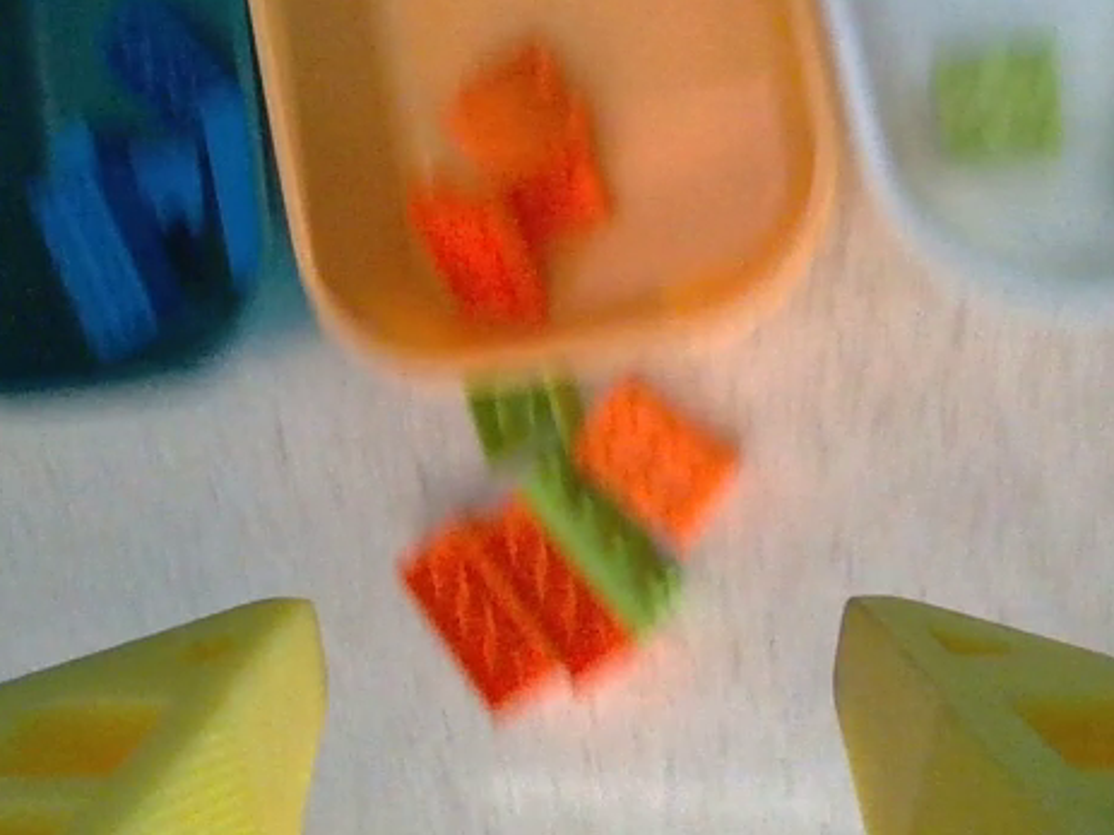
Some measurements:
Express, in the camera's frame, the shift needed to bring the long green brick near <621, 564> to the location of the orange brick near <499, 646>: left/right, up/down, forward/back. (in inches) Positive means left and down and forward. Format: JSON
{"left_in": 1.6, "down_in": 1.4, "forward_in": 1.0}
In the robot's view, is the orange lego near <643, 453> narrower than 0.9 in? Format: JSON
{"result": false}
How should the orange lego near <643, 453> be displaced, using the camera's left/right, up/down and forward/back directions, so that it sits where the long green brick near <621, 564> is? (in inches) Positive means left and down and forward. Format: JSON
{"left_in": 0.3, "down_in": 1.3, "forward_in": -0.3}
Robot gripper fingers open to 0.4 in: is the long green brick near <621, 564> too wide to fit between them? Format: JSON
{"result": true}
